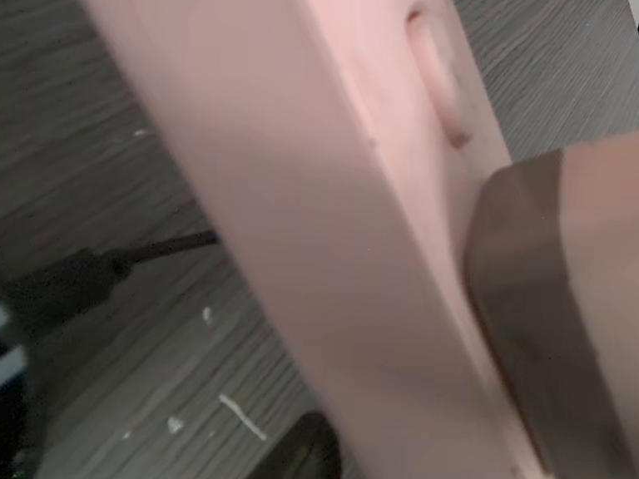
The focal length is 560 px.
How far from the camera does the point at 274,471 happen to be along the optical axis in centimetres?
9.6

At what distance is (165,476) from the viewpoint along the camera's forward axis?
0.14m

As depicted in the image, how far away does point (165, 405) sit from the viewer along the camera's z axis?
0.469 ft

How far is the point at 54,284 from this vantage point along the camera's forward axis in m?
0.13

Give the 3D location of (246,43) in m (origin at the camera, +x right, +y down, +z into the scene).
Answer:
(-0.006, -0.017, 0.054)

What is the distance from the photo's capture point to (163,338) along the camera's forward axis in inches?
5.65

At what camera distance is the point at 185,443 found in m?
0.15

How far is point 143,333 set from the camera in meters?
0.14

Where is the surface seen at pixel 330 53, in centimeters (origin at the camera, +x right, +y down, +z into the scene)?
(0.1, -1.6, 5.2)

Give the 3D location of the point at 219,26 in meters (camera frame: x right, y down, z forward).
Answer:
(-0.009, -0.018, 0.054)

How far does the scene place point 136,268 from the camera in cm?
14.0

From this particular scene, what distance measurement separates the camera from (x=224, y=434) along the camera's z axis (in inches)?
5.94
